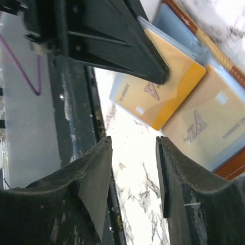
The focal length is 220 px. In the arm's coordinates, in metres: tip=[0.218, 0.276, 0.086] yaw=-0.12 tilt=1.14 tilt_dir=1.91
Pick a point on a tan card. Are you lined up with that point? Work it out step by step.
Tan card: at (214, 120)
Going straight down, the gripper lands at: (183, 139)
Offset right in the image ≈ 0.034 m
Offset up in the image ≈ 0.014 m
Image right, in the arm's axes = (cos(yaw), sin(yaw)) = (cos(-0.12), sin(-0.12)) = (0.993, -0.120)
Image up, in the arm's axes = (-sin(yaw), cos(yaw)) = (0.120, 0.993)
Move = offset right × image right + offset up × image up = 0.034 × (0.993, -0.120) + 0.014 × (0.120, 0.993) = (0.035, 0.010) m
Goal = tip + move = (0.218, 0.276) + (0.035, 0.010) = (0.253, 0.286) m
Length of the move = √(0.035² + 0.010²) = 0.036 m
Lined up (within 0.02 m)? 0.036 ≥ 0.02, so no
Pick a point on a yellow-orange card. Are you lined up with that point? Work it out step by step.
Yellow-orange card: at (170, 89)
Going straight down, the gripper lands at: (183, 139)
Offset right in the image ≈ 0.002 m
Offset up in the image ≈ 0.041 m
Image right, in the arm's axes = (cos(yaw), sin(yaw)) = (cos(-0.12), sin(-0.12)) = (0.993, -0.120)
Image up, in the arm's axes = (-sin(yaw), cos(yaw)) = (0.120, 0.993)
Move = offset right × image right + offset up × image up = 0.002 × (0.993, -0.120) + 0.041 × (0.120, 0.993) = (0.007, 0.040) m
Goal = tip + move = (0.218, 0.276) + (0.007, 0.040) = (0.225, 0.316) m
Length of the move = √(0.007² + 0.040²) = 0.041 m
Lined up (within 0.02 m)? 0.041 ≥ 0.02, so no
